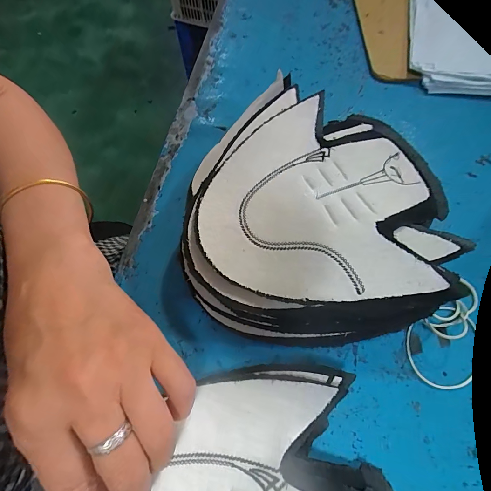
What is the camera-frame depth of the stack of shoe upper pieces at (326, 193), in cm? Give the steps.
Opposite edges: (180, 243), (473, 243)
Actual size across the line of sight ≈ 23.4 cm
Size in pixels = 473 - 180 = 293 px
Focal length ≈ 300 px
Distance = focal length · actual size / size in pixels = 300 · 23.4 / 293 = 24.0 cm
